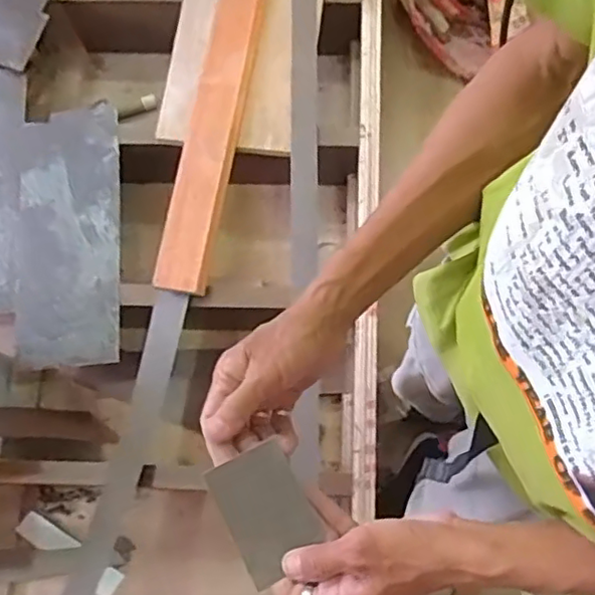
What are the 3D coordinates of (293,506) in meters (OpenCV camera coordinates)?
(-0.002, 0.150, 0.433)

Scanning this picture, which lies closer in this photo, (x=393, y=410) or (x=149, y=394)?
(x=149, y=394)

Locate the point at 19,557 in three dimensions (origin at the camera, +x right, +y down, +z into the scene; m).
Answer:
(-0.475, 0.451, 1.063)

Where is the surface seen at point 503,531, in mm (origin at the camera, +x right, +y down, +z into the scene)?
(132, 150, 379)

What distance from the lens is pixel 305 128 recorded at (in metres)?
1.231

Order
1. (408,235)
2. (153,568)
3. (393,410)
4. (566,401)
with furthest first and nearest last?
(393,410) > (153,568) > (408,235) > (566,401)

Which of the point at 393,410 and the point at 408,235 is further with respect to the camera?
the point at 393,410

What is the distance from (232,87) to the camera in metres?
1.123

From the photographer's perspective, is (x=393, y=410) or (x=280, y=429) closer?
(x=280, y=429)

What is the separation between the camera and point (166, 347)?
1078mm

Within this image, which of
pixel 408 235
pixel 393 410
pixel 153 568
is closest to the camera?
pixel 408 235

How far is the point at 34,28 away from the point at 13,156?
248mm

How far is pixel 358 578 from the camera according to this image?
382 mm

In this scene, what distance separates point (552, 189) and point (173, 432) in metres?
0.955

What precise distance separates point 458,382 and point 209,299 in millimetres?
588

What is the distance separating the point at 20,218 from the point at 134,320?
0.845 ft

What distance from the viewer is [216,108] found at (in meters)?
1.113

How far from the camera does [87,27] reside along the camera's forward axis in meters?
1.272

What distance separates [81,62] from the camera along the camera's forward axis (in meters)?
1.343

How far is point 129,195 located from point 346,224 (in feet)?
1.413

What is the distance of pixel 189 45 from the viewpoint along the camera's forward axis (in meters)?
1.119

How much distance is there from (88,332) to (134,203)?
33.4 centimetres

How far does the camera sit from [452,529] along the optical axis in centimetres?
38.0
